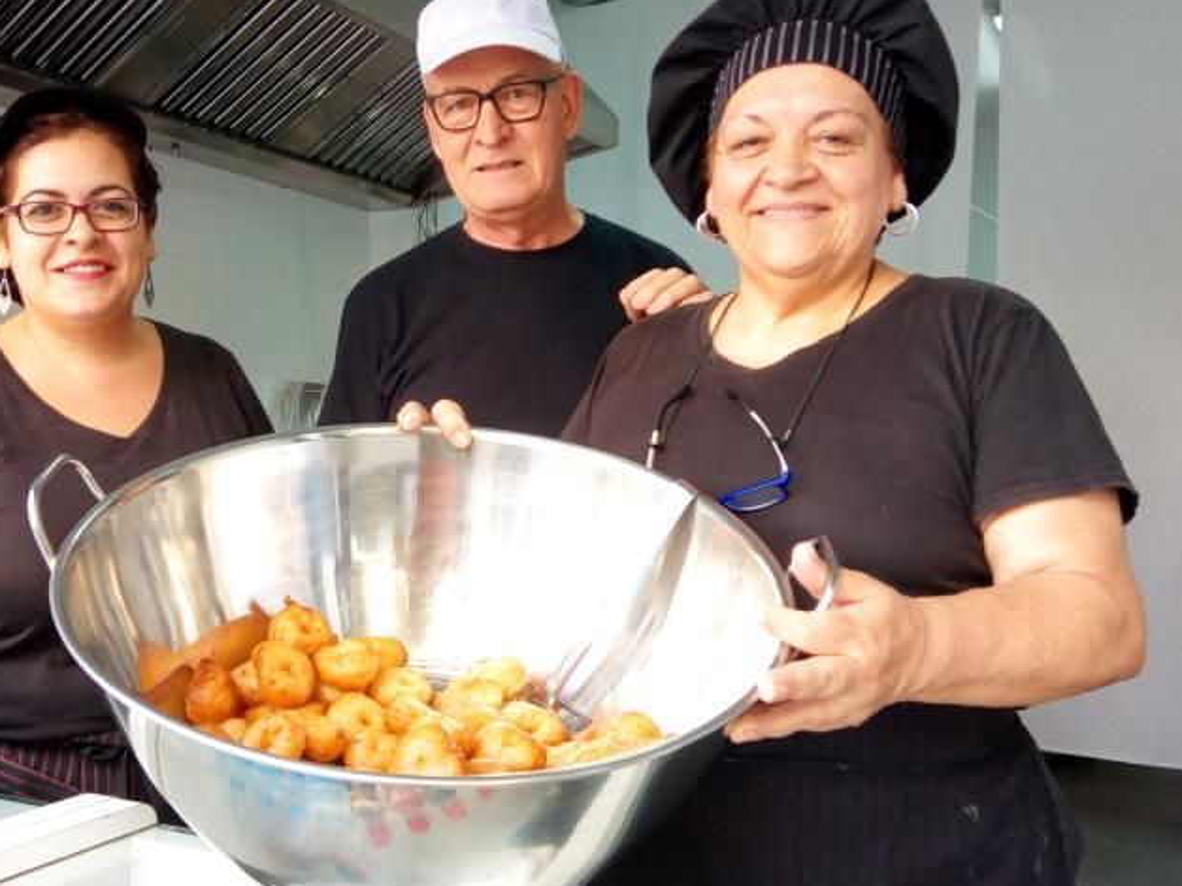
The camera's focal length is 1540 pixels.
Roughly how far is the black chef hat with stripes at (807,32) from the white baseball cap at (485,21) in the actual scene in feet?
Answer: approx 1.8 ft
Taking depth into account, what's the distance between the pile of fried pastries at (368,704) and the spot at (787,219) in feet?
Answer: Around 1.9 ft.
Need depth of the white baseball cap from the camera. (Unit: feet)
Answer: It's 5.8 ft away.
